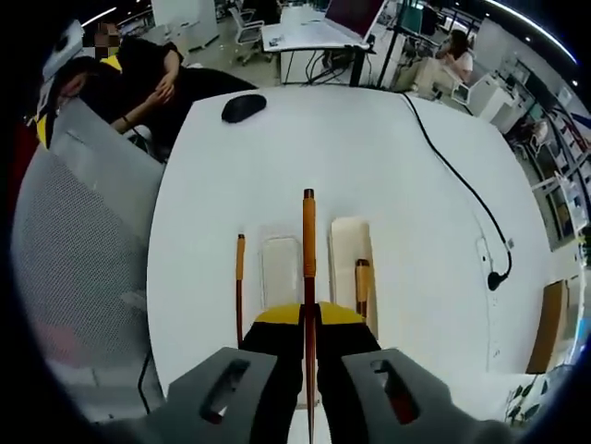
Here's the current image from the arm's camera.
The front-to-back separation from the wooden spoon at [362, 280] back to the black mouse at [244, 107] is 0.113m.
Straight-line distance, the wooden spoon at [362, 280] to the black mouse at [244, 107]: 0.372m.
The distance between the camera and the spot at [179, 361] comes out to 0.170m.
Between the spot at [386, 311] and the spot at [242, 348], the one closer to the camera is the spot at [242, 348].
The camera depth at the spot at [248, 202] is 0.273m.
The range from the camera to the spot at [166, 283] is 0.215m.
